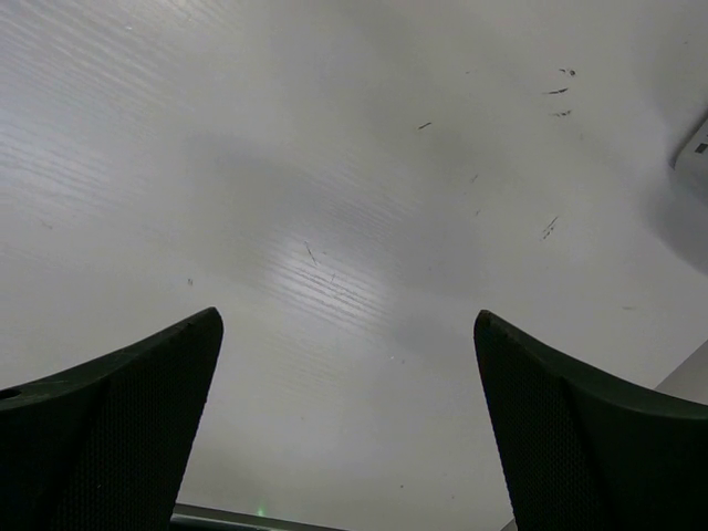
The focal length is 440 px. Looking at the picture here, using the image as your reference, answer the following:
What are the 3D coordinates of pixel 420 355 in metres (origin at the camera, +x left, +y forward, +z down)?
(-0.042, 0.322, 0.069)

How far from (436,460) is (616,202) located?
0.862 feet

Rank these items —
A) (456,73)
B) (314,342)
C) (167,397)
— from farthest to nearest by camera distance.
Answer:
(314,342), (456,73), (167,397)

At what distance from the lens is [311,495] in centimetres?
37.6

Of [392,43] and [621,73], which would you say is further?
[621,73]

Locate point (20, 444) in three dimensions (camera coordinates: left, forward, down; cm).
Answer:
(5.0, 6.3, 2.6)

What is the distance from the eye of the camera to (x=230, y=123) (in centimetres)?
21.6

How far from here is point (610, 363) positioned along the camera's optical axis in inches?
14.80

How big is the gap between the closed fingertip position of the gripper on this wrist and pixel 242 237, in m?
0.121

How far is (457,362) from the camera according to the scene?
13.16 inches

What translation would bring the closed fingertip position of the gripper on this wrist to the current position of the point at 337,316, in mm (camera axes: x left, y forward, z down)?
(11, 139, 17)

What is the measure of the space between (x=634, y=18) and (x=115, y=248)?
0.309 meters

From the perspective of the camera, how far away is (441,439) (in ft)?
1.236

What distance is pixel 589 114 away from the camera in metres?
0.256

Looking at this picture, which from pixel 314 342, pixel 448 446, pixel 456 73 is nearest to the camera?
pixel 456 73

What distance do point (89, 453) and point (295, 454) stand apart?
0.292 meters

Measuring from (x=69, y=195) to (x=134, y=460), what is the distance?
0.572 feet

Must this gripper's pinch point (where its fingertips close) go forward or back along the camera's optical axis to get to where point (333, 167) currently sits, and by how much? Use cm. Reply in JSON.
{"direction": "forward", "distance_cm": 8.9}

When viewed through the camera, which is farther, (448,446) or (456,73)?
(448,446)

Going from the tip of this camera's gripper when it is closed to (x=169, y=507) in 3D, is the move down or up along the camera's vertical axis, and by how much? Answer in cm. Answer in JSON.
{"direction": "down", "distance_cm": 4.4}

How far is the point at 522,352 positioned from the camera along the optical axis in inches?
4.07

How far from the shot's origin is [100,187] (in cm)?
21.7

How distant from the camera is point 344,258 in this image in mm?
268

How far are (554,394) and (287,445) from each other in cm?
29.5

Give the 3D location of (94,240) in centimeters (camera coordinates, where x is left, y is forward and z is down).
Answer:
(14.3, 22.9, -1.2)

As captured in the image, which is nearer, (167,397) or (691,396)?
(167,397)

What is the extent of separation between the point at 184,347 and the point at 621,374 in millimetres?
397
